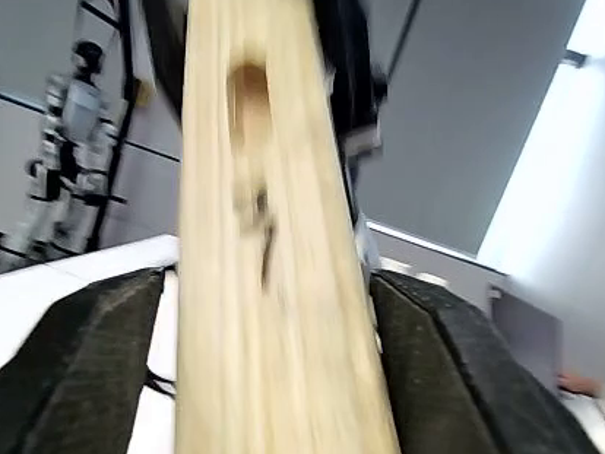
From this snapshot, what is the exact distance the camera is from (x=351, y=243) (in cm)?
9.2

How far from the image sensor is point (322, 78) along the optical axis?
0.377 feet

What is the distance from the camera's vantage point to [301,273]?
0.291ft

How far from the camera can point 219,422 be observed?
76 mm

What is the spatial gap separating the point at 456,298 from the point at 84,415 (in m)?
0.065

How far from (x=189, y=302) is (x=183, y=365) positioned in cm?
1.3

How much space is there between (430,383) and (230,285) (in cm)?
4.2

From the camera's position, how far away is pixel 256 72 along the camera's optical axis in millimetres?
120

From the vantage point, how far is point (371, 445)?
0.072m

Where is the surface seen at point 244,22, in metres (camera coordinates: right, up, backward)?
(-0.017, 0.058, -0.129)

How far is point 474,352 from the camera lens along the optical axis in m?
0.067

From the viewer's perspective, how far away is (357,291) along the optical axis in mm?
87

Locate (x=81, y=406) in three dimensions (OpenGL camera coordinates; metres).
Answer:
(-0.032, -0.026, -0.062)

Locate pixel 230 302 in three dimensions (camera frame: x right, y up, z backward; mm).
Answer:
(-15, -15, -88)

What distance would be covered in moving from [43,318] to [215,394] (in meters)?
0.032

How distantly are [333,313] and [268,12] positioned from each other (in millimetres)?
91

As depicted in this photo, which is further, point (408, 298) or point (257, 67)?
point (257, 67)

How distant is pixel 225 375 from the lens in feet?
0.264

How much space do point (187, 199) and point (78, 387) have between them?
0.052 metres

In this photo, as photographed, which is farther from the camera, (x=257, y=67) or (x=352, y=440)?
(x=257, y=67)
